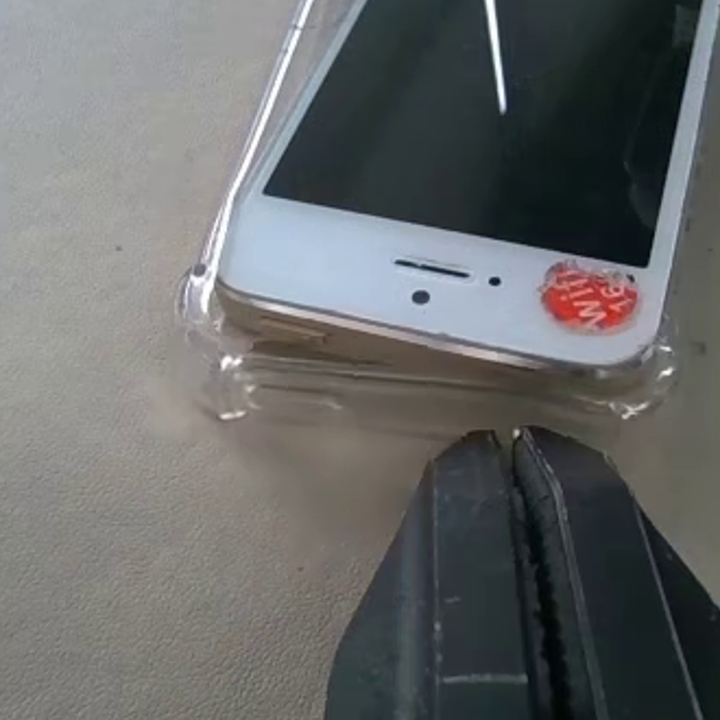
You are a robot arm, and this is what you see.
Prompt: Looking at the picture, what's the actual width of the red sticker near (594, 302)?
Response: 1.1 cm

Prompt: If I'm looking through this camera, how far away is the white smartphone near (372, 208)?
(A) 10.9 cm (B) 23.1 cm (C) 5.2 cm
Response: A

